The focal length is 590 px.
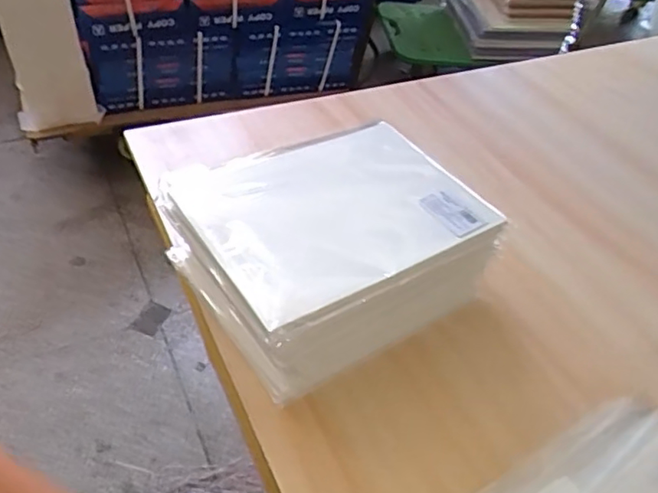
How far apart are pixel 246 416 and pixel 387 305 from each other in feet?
0.528

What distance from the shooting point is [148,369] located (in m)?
1.454

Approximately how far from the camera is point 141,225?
5.910 ft

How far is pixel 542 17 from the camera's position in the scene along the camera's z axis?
2.312 m

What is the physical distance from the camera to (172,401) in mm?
1390

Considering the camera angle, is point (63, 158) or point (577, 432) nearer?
point (577, 432)

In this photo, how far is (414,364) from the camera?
56.1cm

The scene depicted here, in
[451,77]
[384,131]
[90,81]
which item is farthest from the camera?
[90,81]

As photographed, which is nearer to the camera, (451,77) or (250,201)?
(250,201)

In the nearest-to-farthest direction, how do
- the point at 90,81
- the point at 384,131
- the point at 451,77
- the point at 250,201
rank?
the point at 250,201 < the point at 384,131 < the point at 451,77 < the point at 90,81

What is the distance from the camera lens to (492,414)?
53.7 cm

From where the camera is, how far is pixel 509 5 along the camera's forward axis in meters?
2.274

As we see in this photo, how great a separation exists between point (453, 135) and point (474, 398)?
1.450ft

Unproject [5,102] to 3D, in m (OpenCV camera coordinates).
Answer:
(-1.156, -0.514, 2.093)

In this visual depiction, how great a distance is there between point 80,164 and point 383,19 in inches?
54.93

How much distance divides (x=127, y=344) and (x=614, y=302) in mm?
1207

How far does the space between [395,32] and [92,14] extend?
4.326ft

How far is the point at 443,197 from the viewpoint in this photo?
22.38 inches

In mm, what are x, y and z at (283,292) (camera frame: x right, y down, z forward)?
(-36, 37, 465)

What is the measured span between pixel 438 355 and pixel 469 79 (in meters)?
0.567

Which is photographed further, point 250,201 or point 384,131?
point 384,131

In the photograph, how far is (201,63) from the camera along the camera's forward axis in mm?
1818

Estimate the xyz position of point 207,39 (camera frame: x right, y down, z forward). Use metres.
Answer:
(-0.372, -0.637, 1.800)
